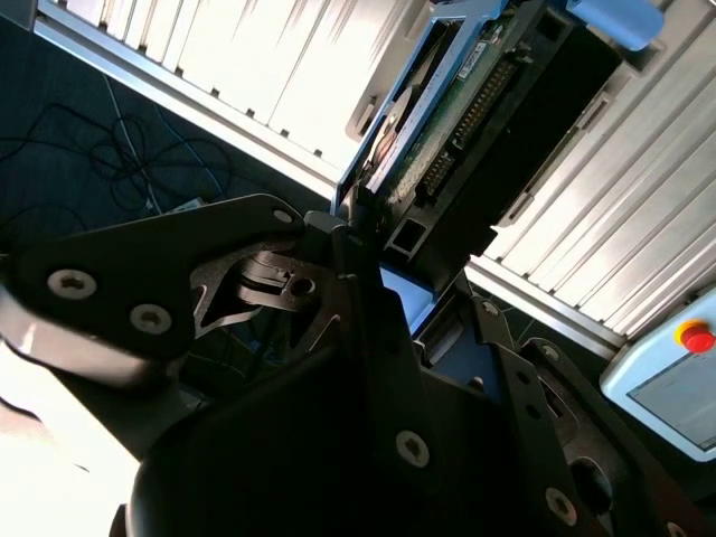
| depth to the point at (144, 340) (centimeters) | 7 |
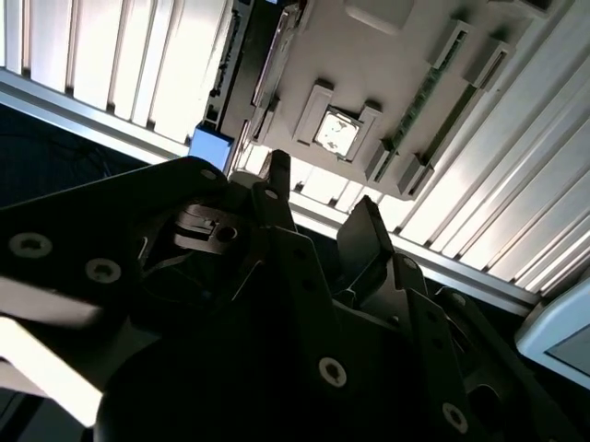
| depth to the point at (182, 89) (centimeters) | 34 |
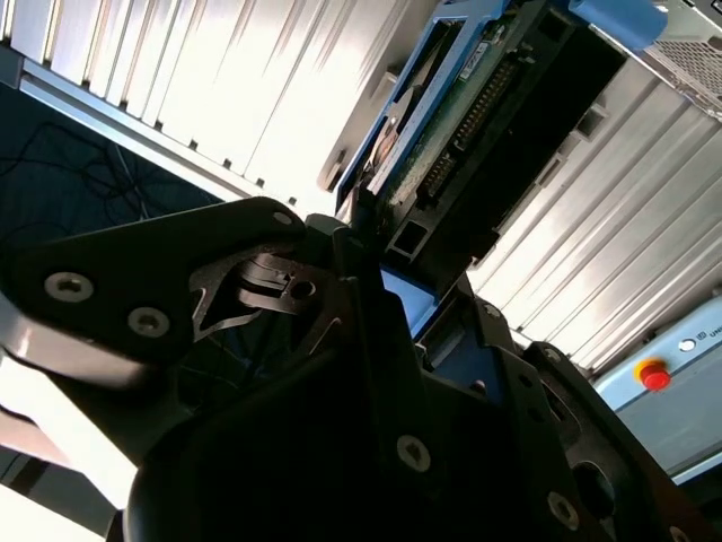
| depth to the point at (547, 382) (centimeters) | 11 |
